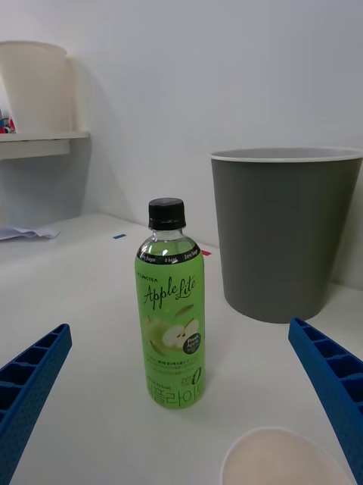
need width of the bottle
Use m. Roughly is fine. Digits only.
Answer: 0.06
Pick the farther one: the bottle or the gray bin.
Answer: gray bin
